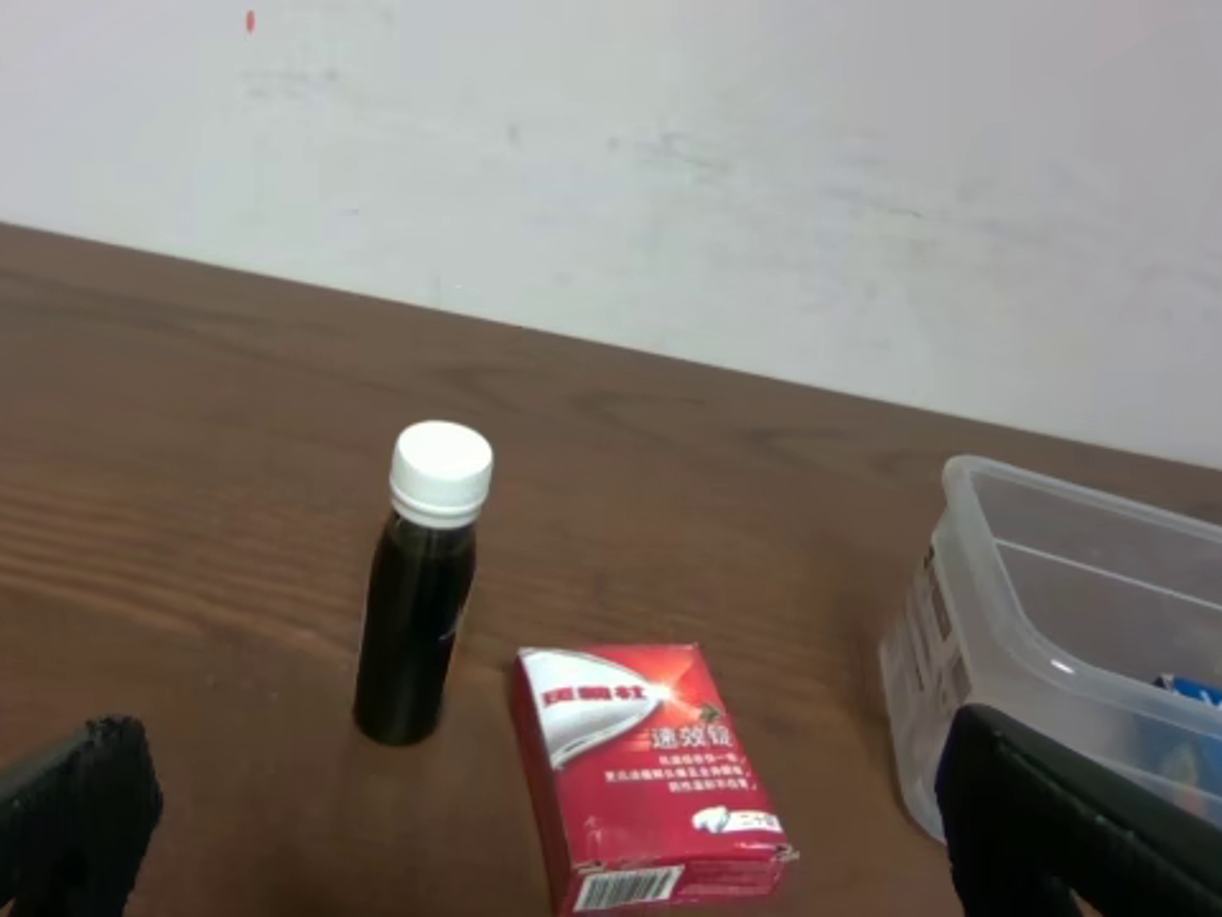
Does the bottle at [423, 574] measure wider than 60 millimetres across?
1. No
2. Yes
1
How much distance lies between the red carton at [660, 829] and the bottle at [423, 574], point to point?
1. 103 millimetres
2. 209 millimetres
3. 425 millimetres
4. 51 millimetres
1
